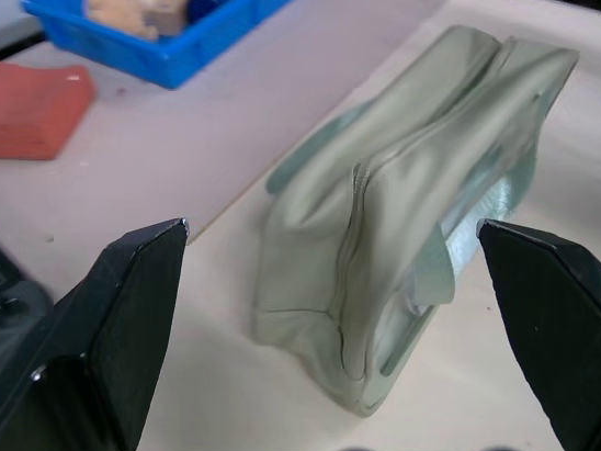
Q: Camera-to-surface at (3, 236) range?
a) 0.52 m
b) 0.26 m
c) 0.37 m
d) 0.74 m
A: c
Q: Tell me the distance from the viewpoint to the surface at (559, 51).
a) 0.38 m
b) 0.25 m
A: b
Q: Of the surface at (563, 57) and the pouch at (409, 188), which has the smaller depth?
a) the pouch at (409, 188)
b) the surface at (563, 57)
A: a
